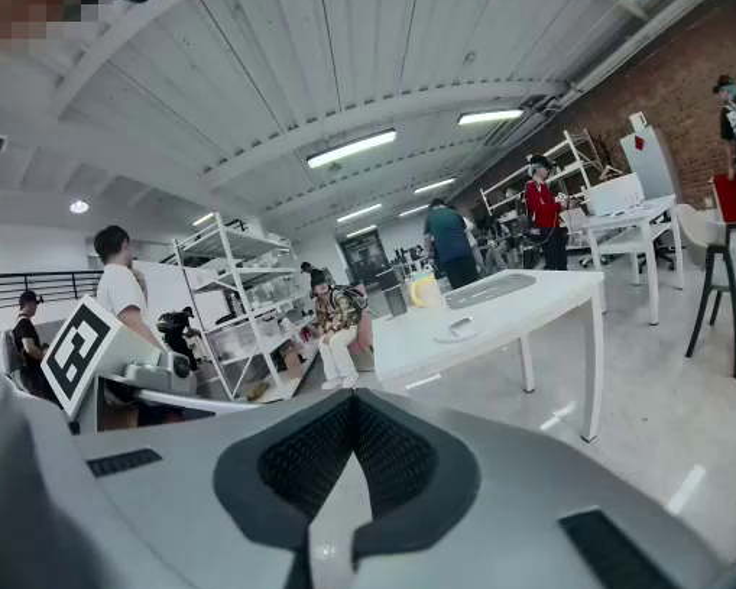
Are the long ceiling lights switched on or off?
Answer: Switched on
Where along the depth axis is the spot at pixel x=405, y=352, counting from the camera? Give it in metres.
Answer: Maybe 0.63 metres.
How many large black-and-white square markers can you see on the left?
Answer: You can see one large black-and-white square marker.
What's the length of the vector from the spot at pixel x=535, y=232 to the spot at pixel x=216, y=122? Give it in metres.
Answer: ~3.23 metres
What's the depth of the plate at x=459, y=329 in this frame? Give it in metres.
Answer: Depth: 0.60 metres.
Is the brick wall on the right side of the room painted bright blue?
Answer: No, the brick wall is reddish-brown.
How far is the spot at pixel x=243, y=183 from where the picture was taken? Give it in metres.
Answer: Estimated at 2.81 metres.
